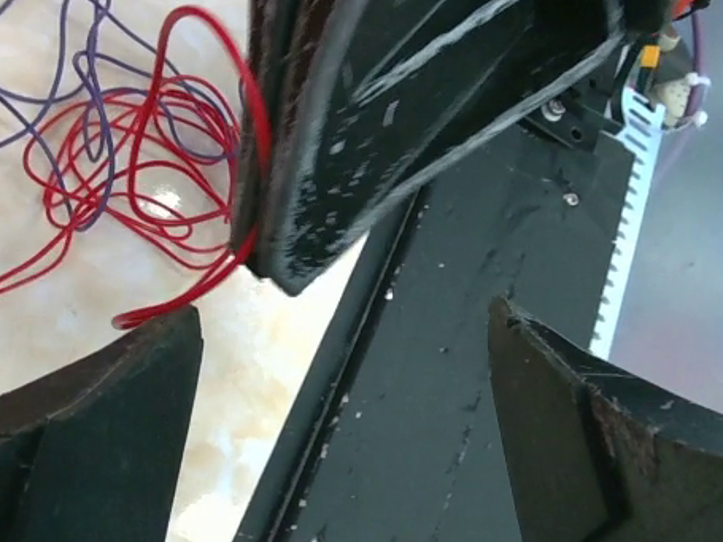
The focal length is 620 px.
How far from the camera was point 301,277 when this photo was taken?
0.11 meters

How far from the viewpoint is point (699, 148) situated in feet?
1.33

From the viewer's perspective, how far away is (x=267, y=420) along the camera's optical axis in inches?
10.43

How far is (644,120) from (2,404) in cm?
40.1

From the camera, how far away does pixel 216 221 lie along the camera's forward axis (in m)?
0.27

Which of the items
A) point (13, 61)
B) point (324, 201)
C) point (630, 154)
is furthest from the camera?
point (630, 154)

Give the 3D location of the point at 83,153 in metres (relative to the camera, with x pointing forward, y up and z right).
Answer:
(0.255, 0.050, -0.118)

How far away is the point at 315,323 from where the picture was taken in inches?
11.13

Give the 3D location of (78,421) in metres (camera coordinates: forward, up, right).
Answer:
(0.083, -0.020, -0.038)

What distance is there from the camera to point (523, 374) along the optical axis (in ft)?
0.40

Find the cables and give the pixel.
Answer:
[124,159]

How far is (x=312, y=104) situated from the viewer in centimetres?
9.3

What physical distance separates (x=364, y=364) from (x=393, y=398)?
0.79 inches

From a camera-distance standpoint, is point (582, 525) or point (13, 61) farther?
point (13, 61)

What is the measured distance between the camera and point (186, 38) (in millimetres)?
285

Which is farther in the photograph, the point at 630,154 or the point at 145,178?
the point at 630,154

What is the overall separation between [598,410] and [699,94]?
402 millimetres

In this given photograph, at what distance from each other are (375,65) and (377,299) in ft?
0.67
